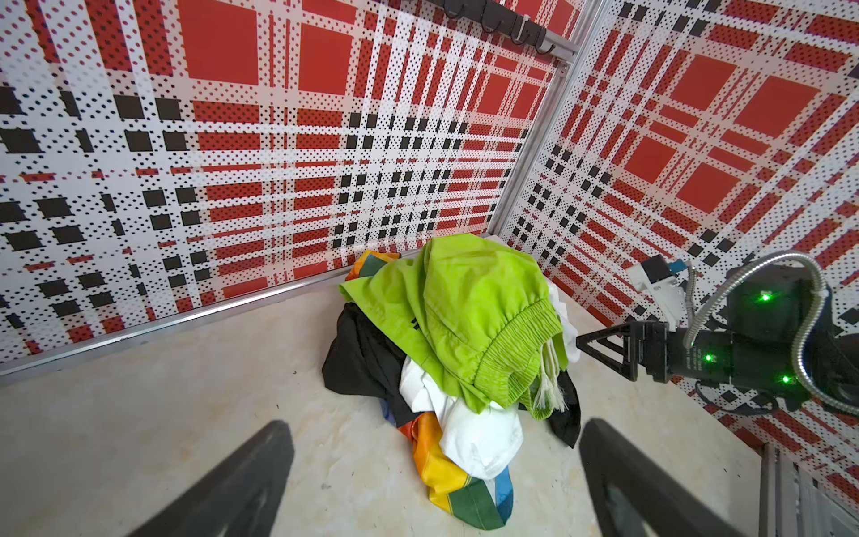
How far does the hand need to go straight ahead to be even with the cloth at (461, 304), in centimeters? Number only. 26.9
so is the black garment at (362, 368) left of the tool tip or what Yes
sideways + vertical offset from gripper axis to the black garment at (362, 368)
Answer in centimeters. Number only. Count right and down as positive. (-9.6, 21.5)
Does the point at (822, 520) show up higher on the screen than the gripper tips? No
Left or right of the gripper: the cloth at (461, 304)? right
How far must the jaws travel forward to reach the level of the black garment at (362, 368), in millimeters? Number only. 250
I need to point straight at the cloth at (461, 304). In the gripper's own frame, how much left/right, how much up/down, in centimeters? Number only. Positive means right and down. (3.7, 13.2)
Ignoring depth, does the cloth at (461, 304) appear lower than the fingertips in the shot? No
